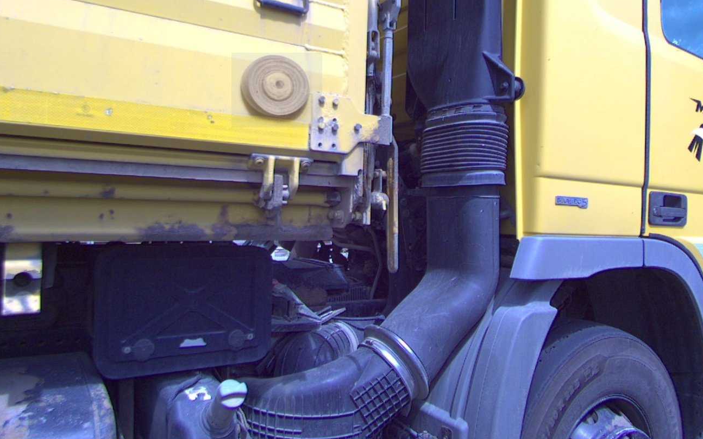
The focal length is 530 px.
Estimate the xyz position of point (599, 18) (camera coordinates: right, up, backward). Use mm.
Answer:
(821, 640, -1782)

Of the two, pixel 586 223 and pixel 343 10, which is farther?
pixel 586 223

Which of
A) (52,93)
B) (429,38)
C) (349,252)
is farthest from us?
(349,252)

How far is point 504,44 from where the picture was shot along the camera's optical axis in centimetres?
159

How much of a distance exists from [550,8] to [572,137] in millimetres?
385

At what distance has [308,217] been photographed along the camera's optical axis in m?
3.00

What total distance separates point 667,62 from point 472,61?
863 mm

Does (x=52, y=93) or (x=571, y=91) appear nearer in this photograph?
(x=52, y=93)

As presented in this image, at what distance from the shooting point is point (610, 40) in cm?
182

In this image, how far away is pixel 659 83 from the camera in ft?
6.38

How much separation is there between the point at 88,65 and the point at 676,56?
2.06m

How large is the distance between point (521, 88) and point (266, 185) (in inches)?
34.3

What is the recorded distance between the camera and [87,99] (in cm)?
126

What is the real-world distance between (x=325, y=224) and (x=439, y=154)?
1279 mm

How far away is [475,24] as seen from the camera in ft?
5.39

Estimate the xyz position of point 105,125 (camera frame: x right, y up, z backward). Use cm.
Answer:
(-60, 22, -128)

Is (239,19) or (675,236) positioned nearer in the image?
(239,19)

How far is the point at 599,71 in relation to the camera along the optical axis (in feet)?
5.17

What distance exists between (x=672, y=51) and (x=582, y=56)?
56cm

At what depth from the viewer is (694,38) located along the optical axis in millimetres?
2031

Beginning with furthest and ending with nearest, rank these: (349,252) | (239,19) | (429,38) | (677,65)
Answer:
(349,252)
(677,65)
(429,38)
(239,19)

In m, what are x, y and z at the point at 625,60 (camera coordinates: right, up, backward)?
(0.89, 0.50, -1.76)

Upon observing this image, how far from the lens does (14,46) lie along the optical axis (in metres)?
1.15
